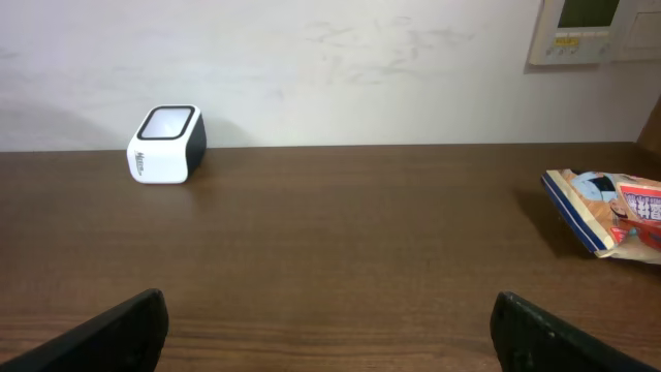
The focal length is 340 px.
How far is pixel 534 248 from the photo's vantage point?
37.0 centimetres

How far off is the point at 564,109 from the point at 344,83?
40.3 centimetres

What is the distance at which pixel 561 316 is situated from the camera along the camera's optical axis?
0.954 ft

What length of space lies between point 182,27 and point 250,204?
1.045 ft

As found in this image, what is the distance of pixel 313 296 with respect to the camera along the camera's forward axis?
318mm

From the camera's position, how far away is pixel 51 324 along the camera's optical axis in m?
0.295

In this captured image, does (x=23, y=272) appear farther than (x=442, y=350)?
Yes

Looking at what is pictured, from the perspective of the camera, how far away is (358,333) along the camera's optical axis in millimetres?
282

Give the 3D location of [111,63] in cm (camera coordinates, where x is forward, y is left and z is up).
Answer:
(56.5, 36.9, 20.6)

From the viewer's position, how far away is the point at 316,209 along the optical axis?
44.7 cm

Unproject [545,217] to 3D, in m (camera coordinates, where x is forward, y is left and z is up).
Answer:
(0.420, -0.276, -0.041)

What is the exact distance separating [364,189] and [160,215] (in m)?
0.280

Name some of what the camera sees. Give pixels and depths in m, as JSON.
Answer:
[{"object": "white wall panel", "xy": [591, 30], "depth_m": 0.537}, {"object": "packet", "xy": [611, 213], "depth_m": 0.338}, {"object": "scanner", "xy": [166, 146], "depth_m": 0.491}]

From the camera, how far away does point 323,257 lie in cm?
36.5

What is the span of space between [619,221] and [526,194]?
139 mm

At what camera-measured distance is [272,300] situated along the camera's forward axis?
12.39 inches

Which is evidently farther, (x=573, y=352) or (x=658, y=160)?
(x=658, y=160)

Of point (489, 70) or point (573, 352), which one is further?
point (489, 70)
